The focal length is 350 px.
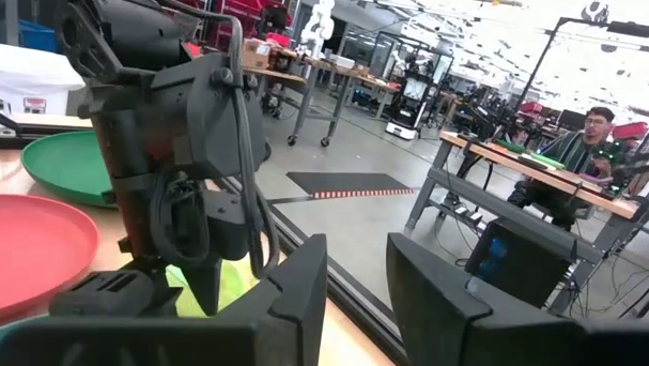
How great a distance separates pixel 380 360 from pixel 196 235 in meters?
0.26

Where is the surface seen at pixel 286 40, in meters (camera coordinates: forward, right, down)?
(3.788, -0.424, -1.559)

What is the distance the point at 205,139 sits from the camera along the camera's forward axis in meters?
0.20

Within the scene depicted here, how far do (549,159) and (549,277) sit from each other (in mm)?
1078

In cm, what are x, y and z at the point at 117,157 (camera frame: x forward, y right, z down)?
(23.3, -14.1, -1.7)

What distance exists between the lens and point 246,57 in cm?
312.4

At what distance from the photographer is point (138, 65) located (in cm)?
24.3

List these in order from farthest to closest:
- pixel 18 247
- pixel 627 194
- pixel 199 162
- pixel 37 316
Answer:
pixel 627 194 > pixel 18 247 > pixel 37 316 > pixel 199 162

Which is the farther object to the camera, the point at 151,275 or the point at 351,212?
the point at 351,212

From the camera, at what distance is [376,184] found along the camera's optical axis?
363.7 centimetres

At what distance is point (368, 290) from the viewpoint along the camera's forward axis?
76.65 inches

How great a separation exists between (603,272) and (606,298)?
504mm

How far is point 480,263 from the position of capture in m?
2.23

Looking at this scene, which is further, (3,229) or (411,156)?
(411,156)

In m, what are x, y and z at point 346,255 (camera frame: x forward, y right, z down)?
(2.222, 0.142, 0.465)

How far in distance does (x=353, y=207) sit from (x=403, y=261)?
9.451 ft

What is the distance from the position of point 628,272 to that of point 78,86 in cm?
446.5

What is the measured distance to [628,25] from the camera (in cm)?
254.1

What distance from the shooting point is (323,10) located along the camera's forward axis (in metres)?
3.42

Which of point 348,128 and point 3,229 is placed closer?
point 3,229

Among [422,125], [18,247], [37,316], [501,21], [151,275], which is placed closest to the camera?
[151,275]

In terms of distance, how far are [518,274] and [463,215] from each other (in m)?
0.75

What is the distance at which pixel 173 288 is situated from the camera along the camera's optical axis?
0.26m
